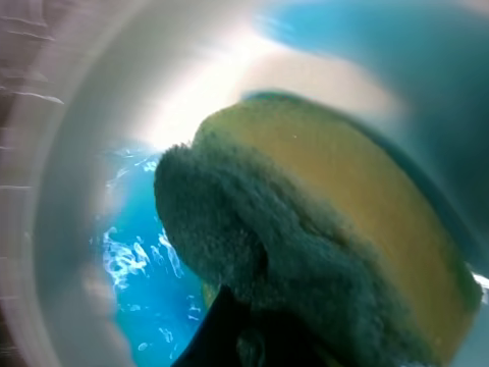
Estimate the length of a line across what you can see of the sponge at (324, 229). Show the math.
Actual size ~ 8.8 cm
Opposite edges: (185, 146), (472, 317)
Size in the image = sqrt((472 - 185)**2 + (317 - 146)**2) = 334 px
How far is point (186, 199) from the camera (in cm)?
8.8
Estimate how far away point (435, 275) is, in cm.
8.0
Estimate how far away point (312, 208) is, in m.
0.07
